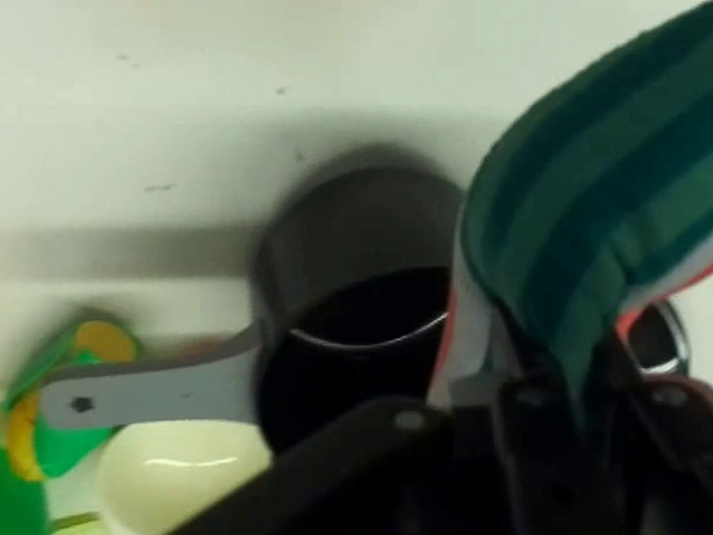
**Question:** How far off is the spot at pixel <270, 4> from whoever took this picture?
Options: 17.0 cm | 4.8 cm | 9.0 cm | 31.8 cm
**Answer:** 31.8 cm

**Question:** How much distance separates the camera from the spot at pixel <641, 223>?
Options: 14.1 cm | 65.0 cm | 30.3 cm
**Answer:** 14.1 cm

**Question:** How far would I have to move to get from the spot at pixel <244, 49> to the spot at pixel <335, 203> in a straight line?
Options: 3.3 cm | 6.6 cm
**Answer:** 6.6 cm

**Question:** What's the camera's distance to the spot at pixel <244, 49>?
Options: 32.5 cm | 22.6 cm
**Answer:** 32.5 cm

